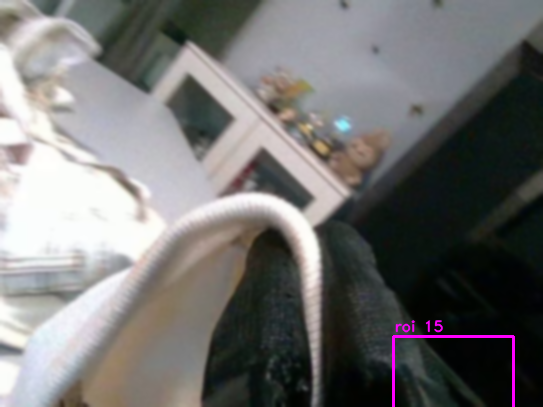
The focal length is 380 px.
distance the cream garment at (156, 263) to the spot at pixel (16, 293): 27.5 cm
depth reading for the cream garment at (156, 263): 8.0 cm
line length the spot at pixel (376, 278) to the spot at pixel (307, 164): 115.7 cm
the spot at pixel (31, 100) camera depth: 46.5 cm
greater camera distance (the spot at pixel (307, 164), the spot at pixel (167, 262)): the spot at pixel (307, 164)
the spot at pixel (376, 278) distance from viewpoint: 6.9 cm
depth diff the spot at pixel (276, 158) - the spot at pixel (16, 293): 95.4 cm
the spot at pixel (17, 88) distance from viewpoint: 45.6 cm
